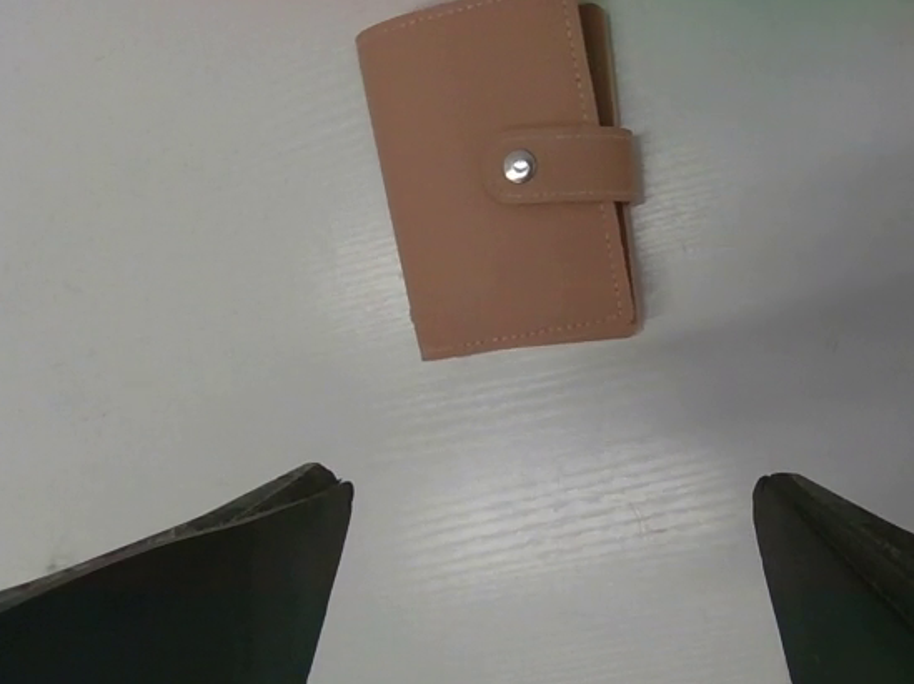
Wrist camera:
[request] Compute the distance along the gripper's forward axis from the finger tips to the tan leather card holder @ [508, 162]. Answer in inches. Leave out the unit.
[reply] 4.3
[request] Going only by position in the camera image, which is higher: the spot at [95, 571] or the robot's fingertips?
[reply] the robot's fingertips
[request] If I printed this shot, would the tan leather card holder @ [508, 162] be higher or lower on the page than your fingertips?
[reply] higher
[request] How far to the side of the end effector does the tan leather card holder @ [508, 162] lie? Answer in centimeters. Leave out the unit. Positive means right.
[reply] -1.3
